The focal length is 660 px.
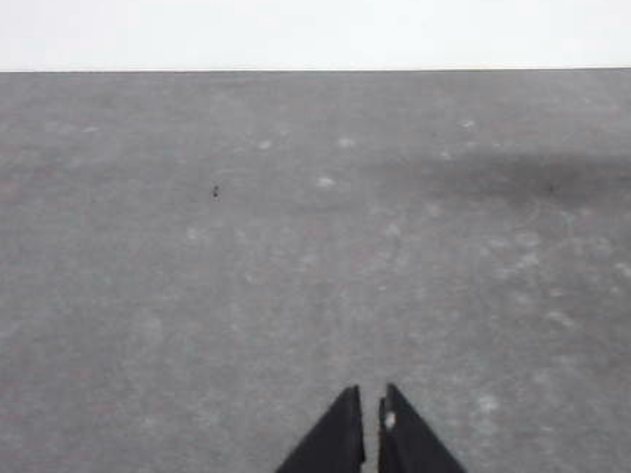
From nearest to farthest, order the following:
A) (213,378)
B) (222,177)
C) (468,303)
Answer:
(213,378), (468,303), (222,177)

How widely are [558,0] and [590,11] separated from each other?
3.8 cm

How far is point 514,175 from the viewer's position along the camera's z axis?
1.596 ft

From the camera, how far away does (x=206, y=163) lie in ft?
1.68

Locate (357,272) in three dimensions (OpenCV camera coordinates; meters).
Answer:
(0.024, 0.021, 0.381)

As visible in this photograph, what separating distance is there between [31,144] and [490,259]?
37.5 cm

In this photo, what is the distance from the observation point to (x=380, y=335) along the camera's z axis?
1.082ft

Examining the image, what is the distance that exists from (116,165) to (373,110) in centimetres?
23.0

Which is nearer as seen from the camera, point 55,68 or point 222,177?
point 222,177

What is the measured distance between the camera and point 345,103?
626mm

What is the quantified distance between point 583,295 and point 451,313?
7.6 cm

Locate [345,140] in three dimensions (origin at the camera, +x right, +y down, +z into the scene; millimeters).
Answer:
(25, -79, 550)

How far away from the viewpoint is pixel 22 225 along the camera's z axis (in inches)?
17.22

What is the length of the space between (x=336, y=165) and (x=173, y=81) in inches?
10.16

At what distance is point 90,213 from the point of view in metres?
0.45

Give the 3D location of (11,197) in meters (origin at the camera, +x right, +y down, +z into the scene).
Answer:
(-0.204, -0.026, 0.472)

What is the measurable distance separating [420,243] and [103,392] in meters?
0.20

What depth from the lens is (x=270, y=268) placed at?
0.39 m

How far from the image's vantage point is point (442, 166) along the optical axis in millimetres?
502

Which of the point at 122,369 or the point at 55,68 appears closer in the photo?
the point at 122,369

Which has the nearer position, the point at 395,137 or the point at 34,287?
the point at 34,287

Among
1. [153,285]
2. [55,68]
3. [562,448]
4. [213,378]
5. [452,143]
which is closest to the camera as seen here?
[562,448]

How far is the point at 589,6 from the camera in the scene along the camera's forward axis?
683 mm
